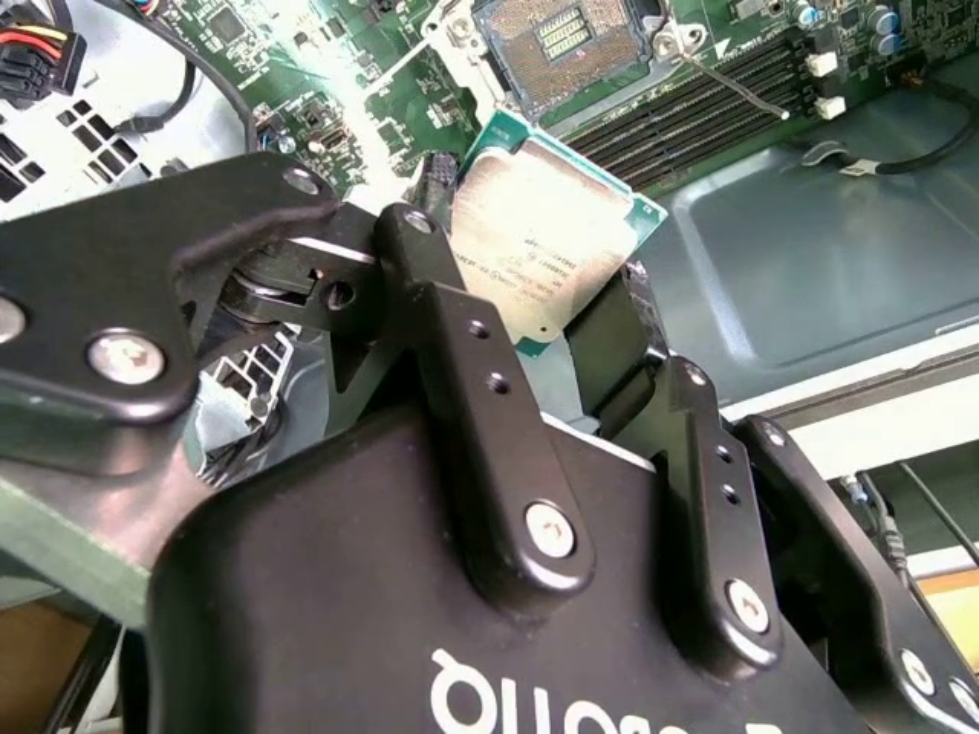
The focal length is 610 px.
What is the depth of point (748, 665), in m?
0.069
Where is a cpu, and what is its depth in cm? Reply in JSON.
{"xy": [537, 246], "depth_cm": 14.7}
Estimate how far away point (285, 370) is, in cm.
33.9
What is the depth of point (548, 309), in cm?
16.0
